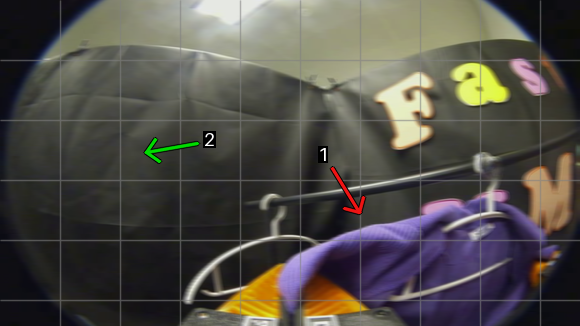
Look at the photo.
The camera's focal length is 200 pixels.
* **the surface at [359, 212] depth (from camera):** 28.3 inches.
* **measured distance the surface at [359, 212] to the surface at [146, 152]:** 29.7 inches.
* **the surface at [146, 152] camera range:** 14.4 inches.
